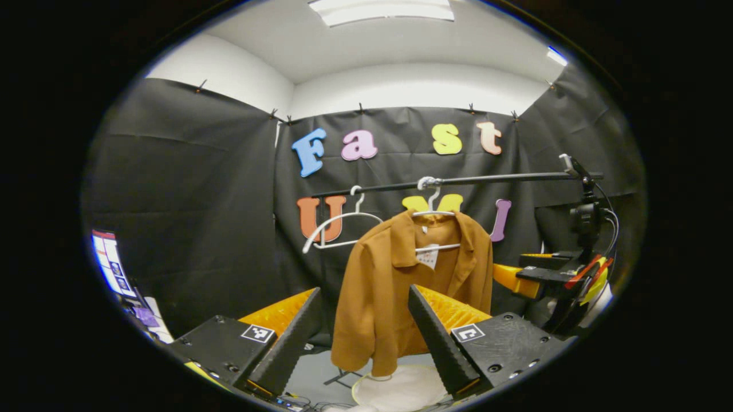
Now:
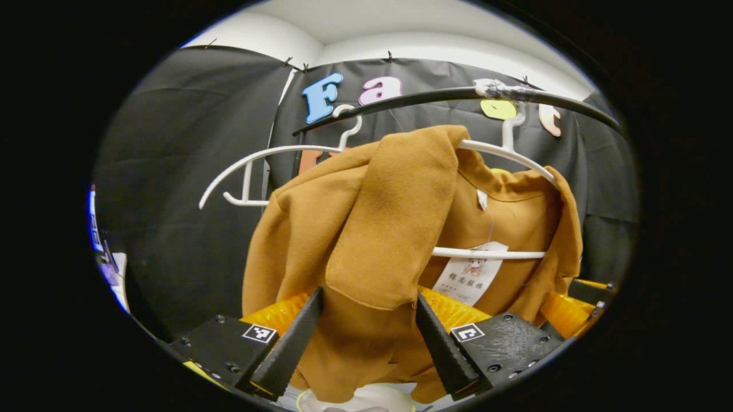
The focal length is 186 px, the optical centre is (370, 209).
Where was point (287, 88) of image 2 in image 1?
[277, 142]
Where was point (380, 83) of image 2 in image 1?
[356, 137]
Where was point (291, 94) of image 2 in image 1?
[281, 147]
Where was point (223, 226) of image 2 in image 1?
[246, 269]
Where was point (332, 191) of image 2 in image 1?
[379, 237]
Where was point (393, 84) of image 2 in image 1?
[366, 138]
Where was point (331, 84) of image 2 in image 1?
[316, 140]
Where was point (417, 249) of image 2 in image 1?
[405, 248]
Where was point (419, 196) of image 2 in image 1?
[403, 234]
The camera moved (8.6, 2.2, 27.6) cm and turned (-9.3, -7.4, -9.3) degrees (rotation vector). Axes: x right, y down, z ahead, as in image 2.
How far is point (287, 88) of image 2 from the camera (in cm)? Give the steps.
In image 1: (277, 142)
Lens distortion: too large to triangulate
Estimated depth ≈ 76.9 cm
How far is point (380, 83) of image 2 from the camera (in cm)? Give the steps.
In image 1: (356, 137)
Lens distortion: too large to triangulate
Estimated depth ≈ 69.1 cm
